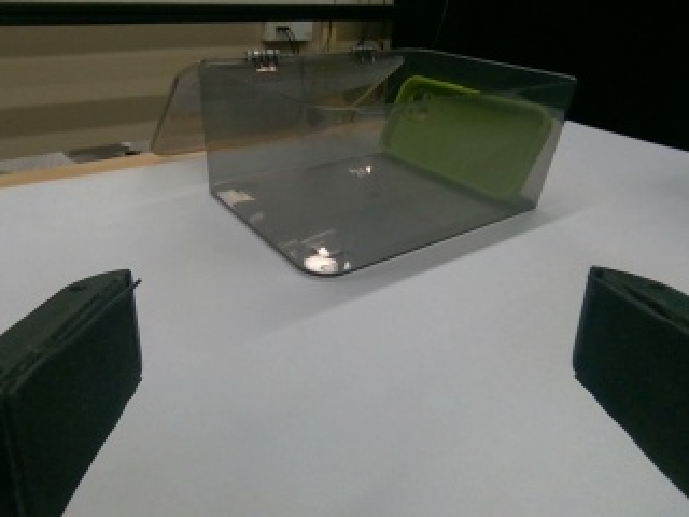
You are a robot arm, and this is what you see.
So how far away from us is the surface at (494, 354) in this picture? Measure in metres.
The surface at (494, 354) sits about 0.232 meters away.
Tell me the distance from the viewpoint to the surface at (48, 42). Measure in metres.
Looks like 1.118 meters.
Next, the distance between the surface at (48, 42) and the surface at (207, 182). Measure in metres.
1.080 meters
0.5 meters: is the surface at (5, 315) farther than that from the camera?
no
